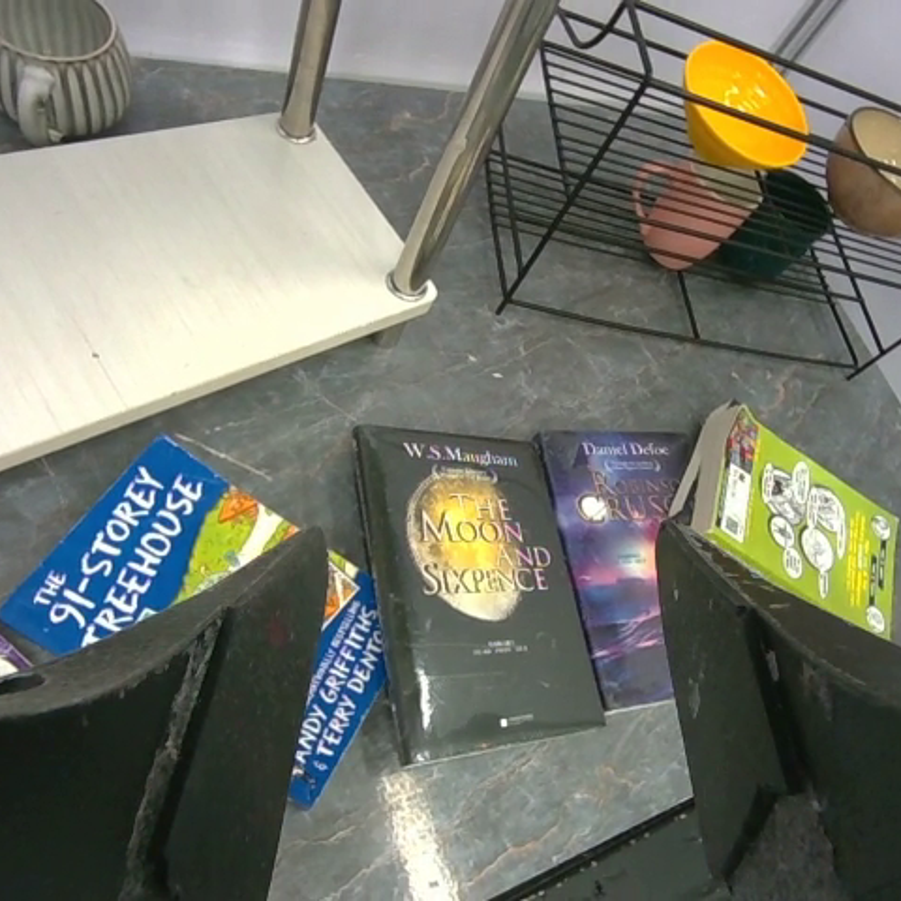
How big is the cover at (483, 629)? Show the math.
Physical span ≈ 21.0 cm
Edge pixels: (449, 436), (503, 742)
Apparent span = sqrt((503 - 449)^2 + (742 - 436)^2) = 311 px
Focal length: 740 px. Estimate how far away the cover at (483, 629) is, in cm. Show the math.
Depth = focal length * physical span / apparent span = 740 * 21.0 / 311 = 50.0 cm
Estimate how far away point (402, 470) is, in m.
0.494
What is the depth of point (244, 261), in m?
0.493
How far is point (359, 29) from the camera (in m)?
0.708
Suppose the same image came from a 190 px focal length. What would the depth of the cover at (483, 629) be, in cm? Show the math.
Depth = focal length * physical span / apparent span = 190 * 21.0 / 311 = 12.8 cm
